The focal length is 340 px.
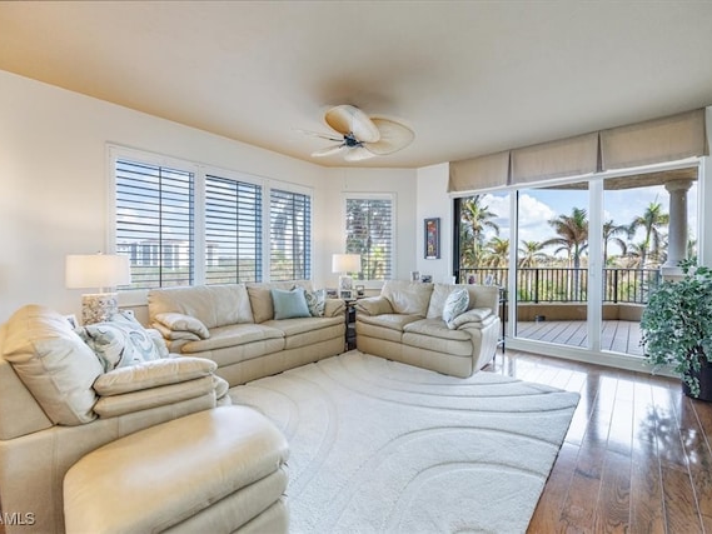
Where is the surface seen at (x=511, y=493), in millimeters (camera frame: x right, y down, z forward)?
(773, 1131, 1701)

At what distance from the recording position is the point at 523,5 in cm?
187

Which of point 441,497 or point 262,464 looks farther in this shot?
point 441,497

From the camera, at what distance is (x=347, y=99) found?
2.94 metres

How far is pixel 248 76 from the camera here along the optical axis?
2582 millimetres

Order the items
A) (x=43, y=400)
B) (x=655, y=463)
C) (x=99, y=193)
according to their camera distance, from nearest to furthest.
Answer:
(x=43, y=400) → (x=655, y=463) → (x=99, y=193)

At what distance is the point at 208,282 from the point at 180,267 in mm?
369

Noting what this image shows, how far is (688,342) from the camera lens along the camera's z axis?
2897mm

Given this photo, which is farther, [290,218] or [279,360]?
[290,218]

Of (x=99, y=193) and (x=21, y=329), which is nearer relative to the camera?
(x=21, y=329)

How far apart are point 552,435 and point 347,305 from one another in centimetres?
257

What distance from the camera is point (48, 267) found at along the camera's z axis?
281 cm

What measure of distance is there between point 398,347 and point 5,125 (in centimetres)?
394

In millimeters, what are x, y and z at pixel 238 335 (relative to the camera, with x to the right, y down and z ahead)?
(-1076, 626, 3050)

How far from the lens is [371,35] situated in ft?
6.91

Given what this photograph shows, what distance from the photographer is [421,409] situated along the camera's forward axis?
2598 millimetres

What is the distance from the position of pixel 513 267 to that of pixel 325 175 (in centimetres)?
306

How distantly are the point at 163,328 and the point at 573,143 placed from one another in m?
4.77

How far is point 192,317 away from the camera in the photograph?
124 inches

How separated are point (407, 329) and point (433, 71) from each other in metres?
2.42

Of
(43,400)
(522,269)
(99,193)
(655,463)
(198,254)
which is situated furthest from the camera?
(522,269)

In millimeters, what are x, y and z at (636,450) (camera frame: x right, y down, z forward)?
(1743, 1144, 2136)

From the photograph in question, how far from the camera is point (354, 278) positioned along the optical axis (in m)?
5.36
